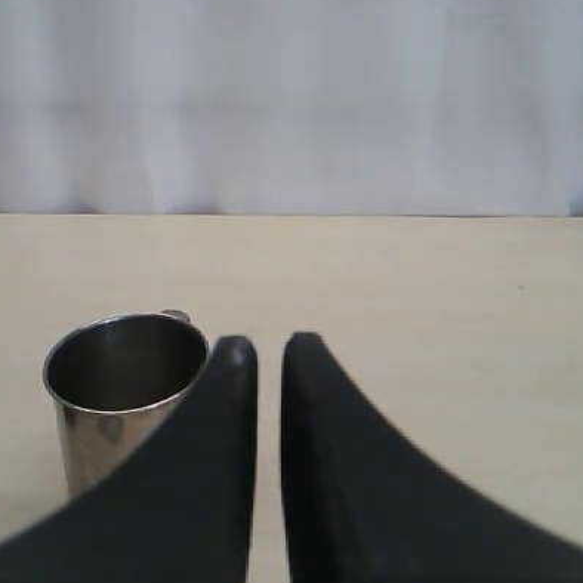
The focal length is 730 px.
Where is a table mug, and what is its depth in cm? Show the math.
Position in the image: (122, 369)
Edges: (60, 432), (180, 312)
Span in the image = √((180 - 60)² + (432 - 312)²) = 170 px
Physical span ≈ 8.8 cm
Distance from the camera = focal length · physical span / span in the image = 730 · 8.8 / 170 = 37.8 cm
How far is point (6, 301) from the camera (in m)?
0.608
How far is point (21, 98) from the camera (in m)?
0.723
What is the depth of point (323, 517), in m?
0.069
